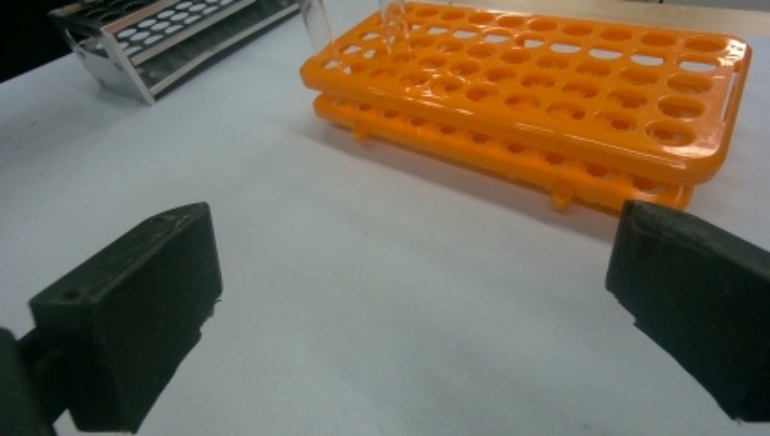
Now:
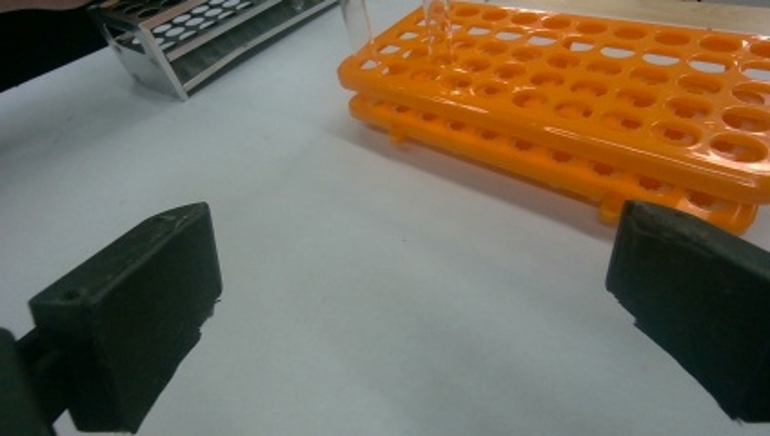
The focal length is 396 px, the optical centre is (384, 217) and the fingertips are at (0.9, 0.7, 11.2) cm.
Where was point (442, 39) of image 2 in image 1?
[401, 38]
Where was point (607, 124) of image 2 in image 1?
[556, 115]
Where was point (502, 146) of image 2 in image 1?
[460, 140]
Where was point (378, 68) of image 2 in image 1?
[339, 67]
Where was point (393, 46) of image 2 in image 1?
[355, 46]
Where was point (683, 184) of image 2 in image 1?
[627, 170]
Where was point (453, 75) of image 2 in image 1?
[412, 73]
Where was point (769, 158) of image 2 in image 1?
[696, 142]
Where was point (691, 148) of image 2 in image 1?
[631, 135]
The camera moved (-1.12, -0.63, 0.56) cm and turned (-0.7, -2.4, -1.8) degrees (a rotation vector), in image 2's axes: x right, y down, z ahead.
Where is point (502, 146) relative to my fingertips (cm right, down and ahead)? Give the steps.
Same point in image 1: (460, 140)
Lens distortion: small
With the camera's turn undone = (460, 140) rotated by (0.7, 2.4, 1.8) degrees = (480, 137)
Parallax in x = 480 - 502 = -22 px
Pixels from centre = 480 - 384 = 96 px
Depth = (focal length · move right - pixels from centre · move ahead) / parallax = (396 · (-1.12) - 96 · 0.56) / (-22) = (-443.52 - 53.76) / (-22) = -497.28 / (-22) = 22.6 cm
Right of the camera = (x - centre x) · depth / focal length = (502 - 384) · 22.6 / 396 = 6.7 cm
Down from the camera = (y - centre y) · depth / focal length = (146 - 217) · 22.6 / 396 = -4.1 cm
From the fingertips = (right, down, depth) - fingertips = (6.7, -4.1, 22.6) - (0.9, 0.7, 11.2) = (5.8, -4.8, 11.4) cm
Would closing now pinch that exact spot? no
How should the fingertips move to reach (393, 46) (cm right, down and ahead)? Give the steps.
Same point in image 1: (355, 46)
Lens distortion: small
With the camera's turn undone = (355, 46) rotated by (0.7, 2.4, 1.8) degrees = (377, 40)
Parallax in x = 377 - 393 = -16 px
Pixels from centre = 377 - 384 = -7 px
Depth = (focal length · move right - pixels from centre · move ahead) / parallax = (396 · (-1.12) - (-7) · 0.56) / (-16) = (-443.52 - (-3.92)) / (-16) = -439.6 / (-16) = 27.5 cm
Right of the camera = (x - centre x) · depth / focal length = (393 - 384) · 27.5 / 396 = 0.6 cm
Down from the camera = (y - centre y) · depth / focal length = (46 - 217) · 27.5 / 396 = -11.9 cm
From the fingertips = (right, down, depth) - fingertips = (0.6, -11.9, 27.5) - (0.9, 0.7, 11.2) = (-0.3, -12.6, 16.3) cm
Would closing now pinch that exact spot? no
